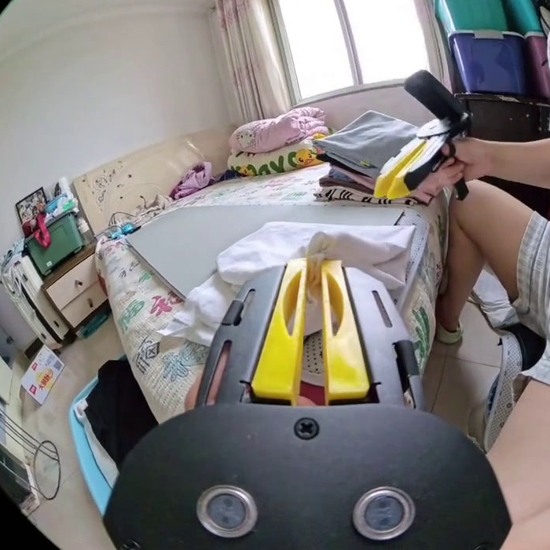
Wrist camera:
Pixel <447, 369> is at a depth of 0.59 m.
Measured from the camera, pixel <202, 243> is 0.72 m away.
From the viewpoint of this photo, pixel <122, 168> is 1.82 m away.
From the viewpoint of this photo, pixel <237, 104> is 2.18 m away.
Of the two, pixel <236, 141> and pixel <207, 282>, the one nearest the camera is pixel <207, 282>.
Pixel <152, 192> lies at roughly 2.04 m from the camera.
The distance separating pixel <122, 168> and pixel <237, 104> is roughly 1.51 m.
